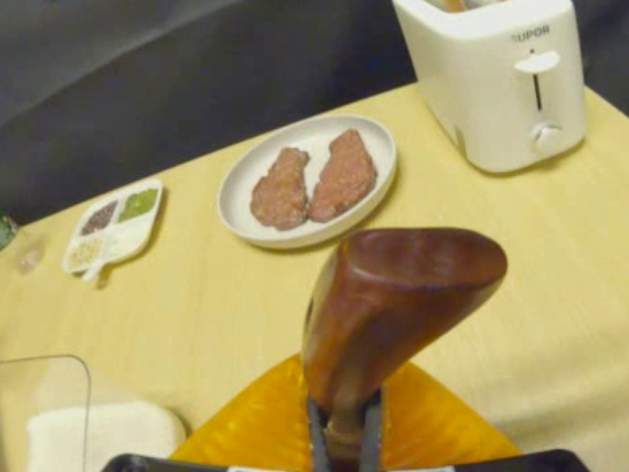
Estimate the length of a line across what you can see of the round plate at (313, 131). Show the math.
True size ≈ 20.1 cm
Edges: (220, 212), (397, 153)
Apparent size = sqrt((397 - 220)^2 + (212 - 153)^2) = 187 px
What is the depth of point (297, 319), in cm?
32.5
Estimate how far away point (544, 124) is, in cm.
32.6
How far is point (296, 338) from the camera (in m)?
0.310
